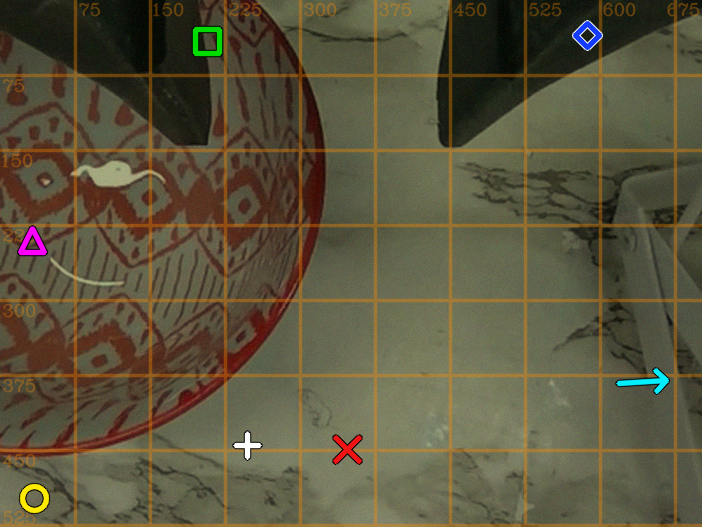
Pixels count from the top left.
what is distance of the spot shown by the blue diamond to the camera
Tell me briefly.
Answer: I'd say 8.7 centimeters.
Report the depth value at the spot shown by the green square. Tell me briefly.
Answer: The depth is 16.8 centimeters.
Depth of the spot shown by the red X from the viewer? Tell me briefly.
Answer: I'd say 19.4 centimeters.
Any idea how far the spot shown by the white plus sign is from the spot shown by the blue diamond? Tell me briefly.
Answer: It's about 14.4 centimeters.
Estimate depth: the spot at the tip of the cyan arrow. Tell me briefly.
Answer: I'd estimate 19.3 centimeters.
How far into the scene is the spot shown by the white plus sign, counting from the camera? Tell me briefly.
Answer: That's 19.2 centimeters.
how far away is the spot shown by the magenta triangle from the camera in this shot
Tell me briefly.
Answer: Maybe 18.5 centimeters.
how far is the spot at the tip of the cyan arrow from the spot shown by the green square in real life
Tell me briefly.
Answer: Best guess: 15.0 centimeters.
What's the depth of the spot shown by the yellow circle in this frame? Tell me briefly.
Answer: I'd estimate 18.7 centimeters.
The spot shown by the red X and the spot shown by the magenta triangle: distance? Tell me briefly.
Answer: Straight line: 10.5 centimeters.
